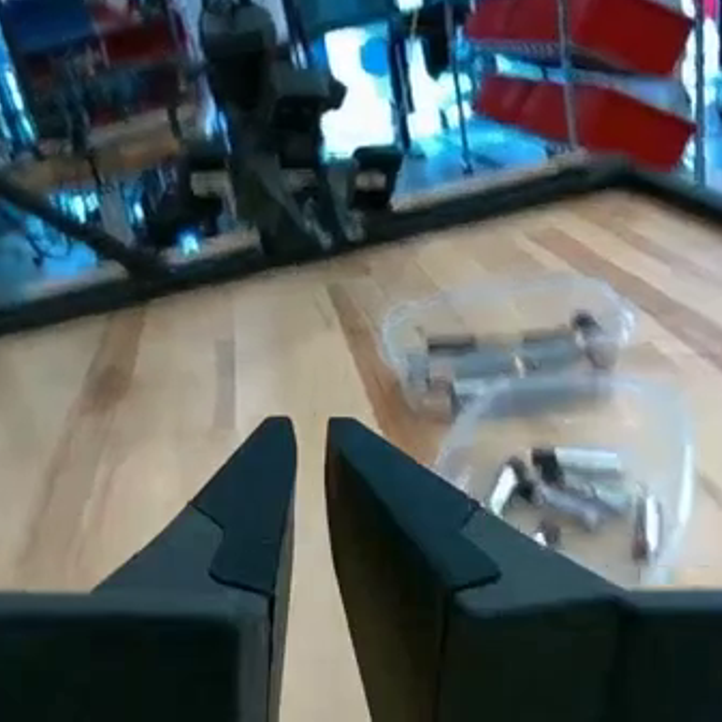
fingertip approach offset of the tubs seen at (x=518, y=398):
28.5 cm
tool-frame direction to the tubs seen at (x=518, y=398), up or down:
down
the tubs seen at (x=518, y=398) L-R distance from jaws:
right by 14.5 cm
